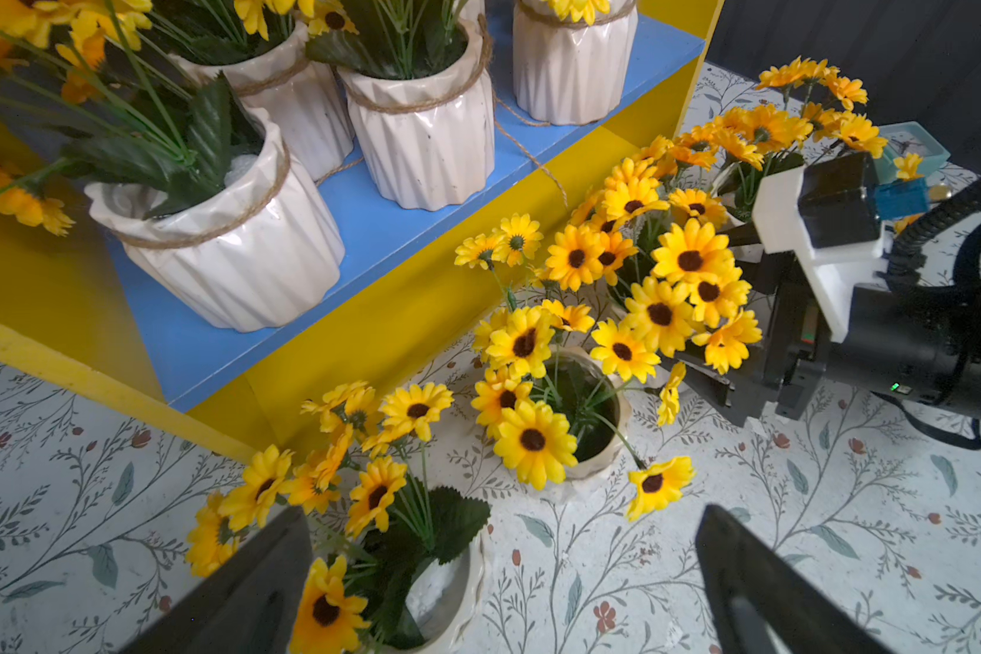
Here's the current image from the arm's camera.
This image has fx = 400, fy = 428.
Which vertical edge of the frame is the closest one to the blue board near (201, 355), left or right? left
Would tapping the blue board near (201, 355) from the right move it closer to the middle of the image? no
